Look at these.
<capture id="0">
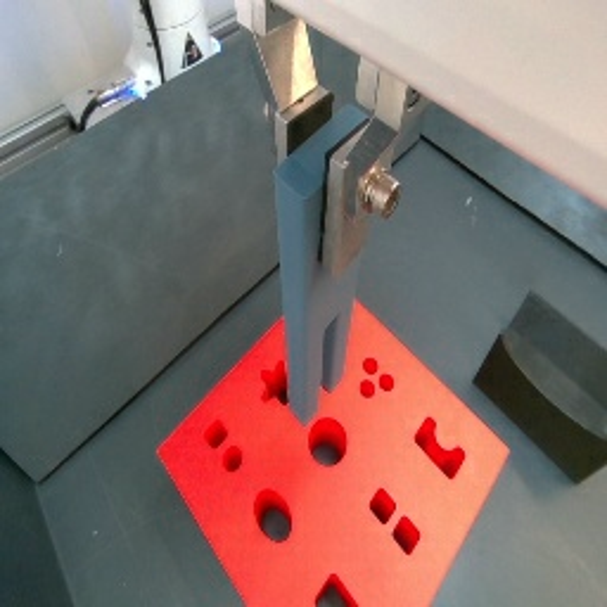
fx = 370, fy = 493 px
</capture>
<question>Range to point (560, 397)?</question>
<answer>398 mm</answer>
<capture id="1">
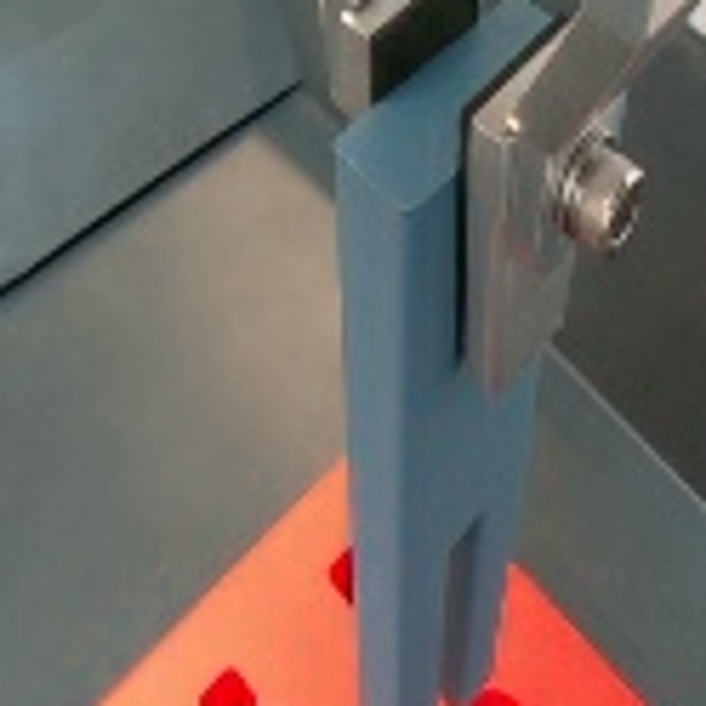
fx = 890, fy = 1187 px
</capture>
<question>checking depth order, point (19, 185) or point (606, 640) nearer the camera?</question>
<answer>point (606, 640)</answer>
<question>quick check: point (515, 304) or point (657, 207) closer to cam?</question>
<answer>point (515, 304)</answer>
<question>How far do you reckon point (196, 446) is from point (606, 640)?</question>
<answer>222 mm</answer>
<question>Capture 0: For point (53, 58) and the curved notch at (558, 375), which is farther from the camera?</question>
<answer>point (53, 58)</answer>
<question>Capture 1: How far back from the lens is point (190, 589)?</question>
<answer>431 mm</answer>
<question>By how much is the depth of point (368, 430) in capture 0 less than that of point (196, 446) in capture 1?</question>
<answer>128 mm</answer>
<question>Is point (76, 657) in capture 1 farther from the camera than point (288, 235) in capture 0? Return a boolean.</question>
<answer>true</answer>
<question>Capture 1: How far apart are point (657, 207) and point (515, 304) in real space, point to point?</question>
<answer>324 mm</answer>
